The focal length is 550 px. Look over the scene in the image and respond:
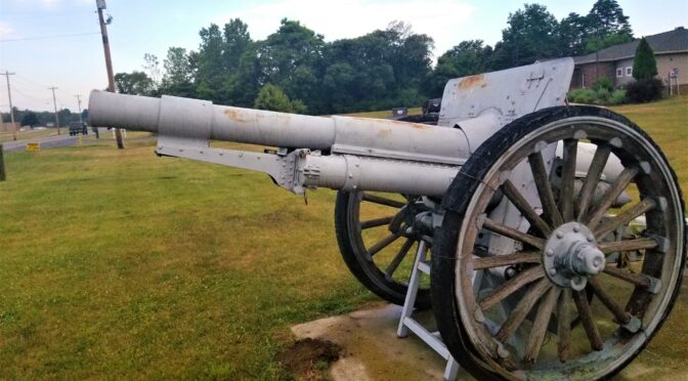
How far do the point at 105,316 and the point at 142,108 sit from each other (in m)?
2.87

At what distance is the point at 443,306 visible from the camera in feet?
9.29

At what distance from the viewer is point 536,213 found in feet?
10.7

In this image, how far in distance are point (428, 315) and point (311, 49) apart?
68015mm

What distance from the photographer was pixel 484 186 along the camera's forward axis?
281 cm

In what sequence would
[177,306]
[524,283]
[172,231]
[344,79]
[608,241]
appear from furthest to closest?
[344,79], [172,231], [177,306], [608,241], [524,283]

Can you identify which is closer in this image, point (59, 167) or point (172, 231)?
point (172, 231)

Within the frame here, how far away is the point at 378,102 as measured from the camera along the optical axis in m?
61.6

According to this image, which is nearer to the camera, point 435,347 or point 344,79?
point 435,347

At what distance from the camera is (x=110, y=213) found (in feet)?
35.5

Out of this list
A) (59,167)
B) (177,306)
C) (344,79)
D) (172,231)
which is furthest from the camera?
(344,79)

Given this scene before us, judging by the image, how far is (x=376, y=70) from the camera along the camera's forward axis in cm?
6562

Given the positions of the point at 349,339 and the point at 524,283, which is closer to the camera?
the point at 524,283

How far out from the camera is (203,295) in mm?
5738

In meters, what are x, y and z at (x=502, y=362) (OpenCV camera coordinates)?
(0.87, 0.94, 3.04)

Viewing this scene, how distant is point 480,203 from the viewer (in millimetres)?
2826

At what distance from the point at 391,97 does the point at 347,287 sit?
59135 mm

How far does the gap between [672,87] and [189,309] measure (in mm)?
40833

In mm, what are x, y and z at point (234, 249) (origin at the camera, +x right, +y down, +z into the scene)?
(-1500, 810, 7613)

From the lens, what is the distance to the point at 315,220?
9.30 m

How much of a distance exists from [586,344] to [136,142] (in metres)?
35.7

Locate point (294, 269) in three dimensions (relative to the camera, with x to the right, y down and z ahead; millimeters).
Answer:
(-584, 933, 6508)

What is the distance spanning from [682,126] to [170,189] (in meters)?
17.8
